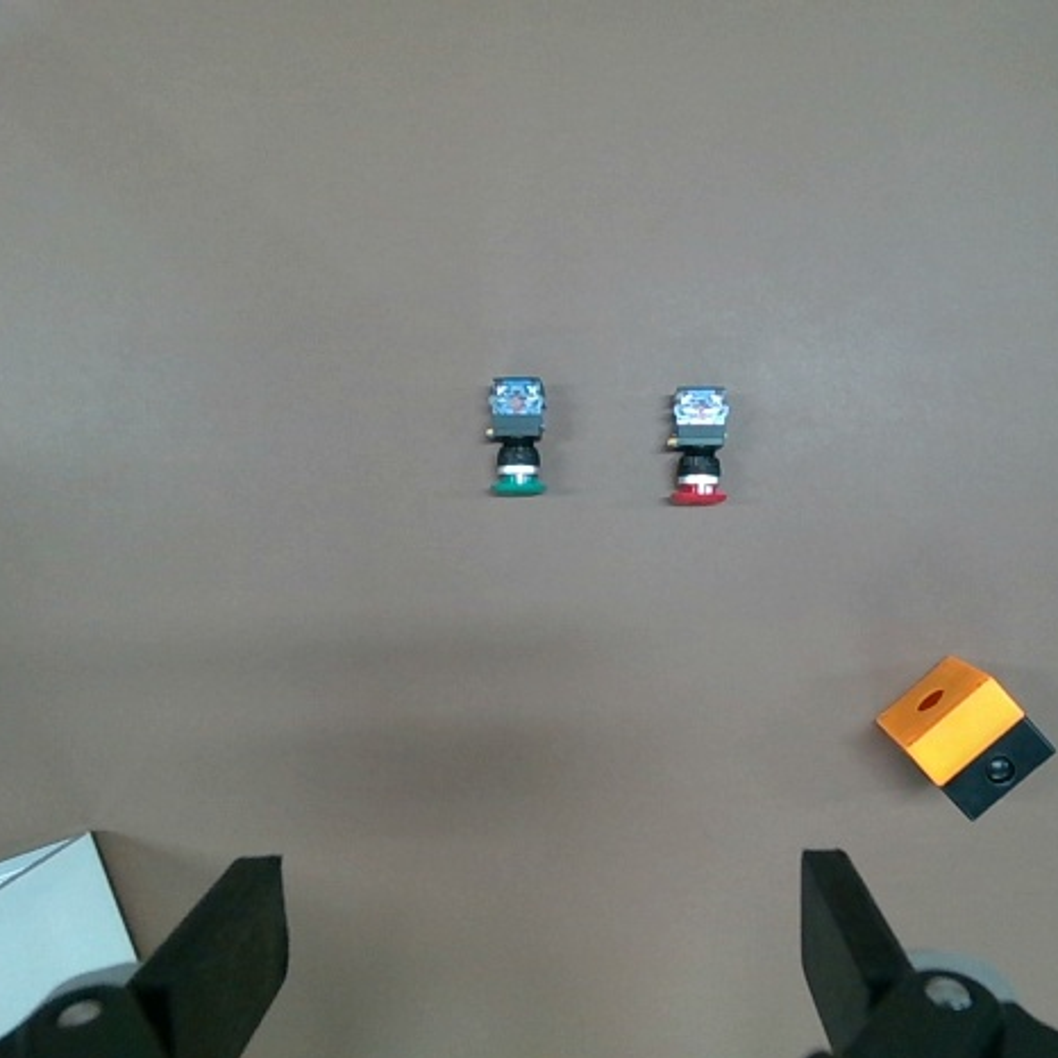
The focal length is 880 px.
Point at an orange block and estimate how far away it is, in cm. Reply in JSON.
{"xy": [956, 709], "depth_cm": 55.8}
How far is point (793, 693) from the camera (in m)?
0.636
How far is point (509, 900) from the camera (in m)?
0.655
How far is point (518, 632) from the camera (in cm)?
63.8
